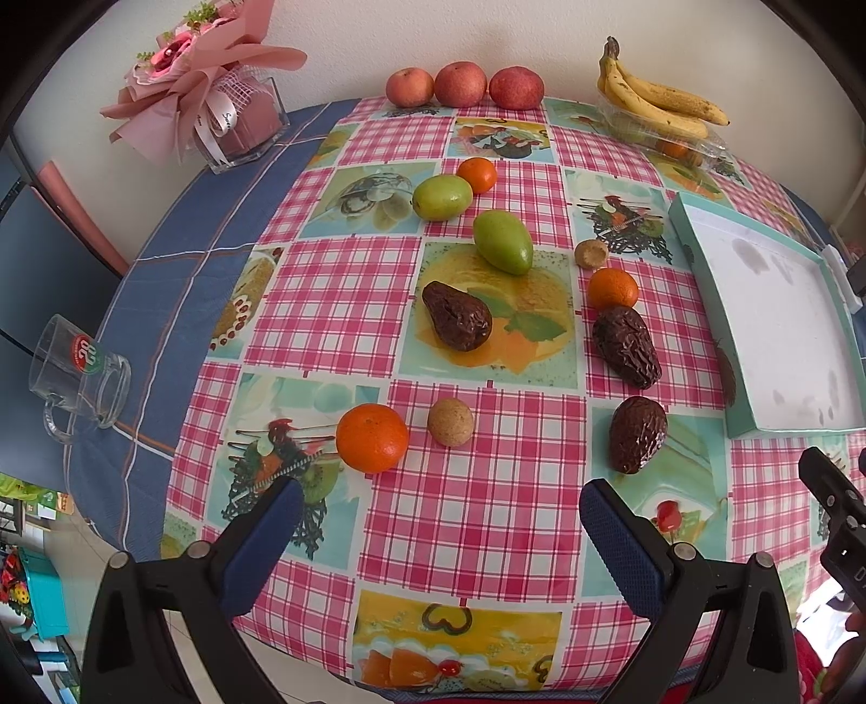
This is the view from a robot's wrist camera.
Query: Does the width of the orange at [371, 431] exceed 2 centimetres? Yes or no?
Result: yes
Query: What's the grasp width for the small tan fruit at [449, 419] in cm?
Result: Just about 2.4 centimetres.
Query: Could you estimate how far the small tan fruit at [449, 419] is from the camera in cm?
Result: The camera is 17.0 centimetres from the small tan fruit at [449, 419].
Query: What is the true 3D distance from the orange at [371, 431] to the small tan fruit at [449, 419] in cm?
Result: Best guess: 4.0 centimetres.
